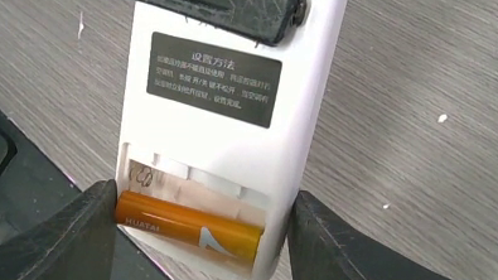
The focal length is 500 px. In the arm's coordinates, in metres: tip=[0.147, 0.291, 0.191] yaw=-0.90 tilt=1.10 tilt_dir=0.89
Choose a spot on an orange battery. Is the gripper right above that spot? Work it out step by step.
Orange battery: at (230, 237)
Where the gripper would land: (202, 199)
Offset right in the image ≈ 0.014 m
Offset up in the image ≈ -0.011 m
Image right, in the arm's axes = (cos(yaw), sin(yaw)) = (cos(-0.90), sin(-0.90)) = (0.622, -0.783)
Image up, in the arm's axes = (-sin(yaw), cos(yaw)) = (0.783, 0.622)
Move = offset right × image right + offset up × image up = 0.014 × (0.622, -0.783) + (-0.011) × (0.783, 0.622) = (0.000, -0.018) m
Target = tip + move = (0.147, 0.291) + (0.000, -0.018) = (0.147, 0.273) m
Length of the move = √(0.000² + (-0.018)²) = 0.018 m
Lined up (within 0.02 m)? 0.018 < 0.02, so yes
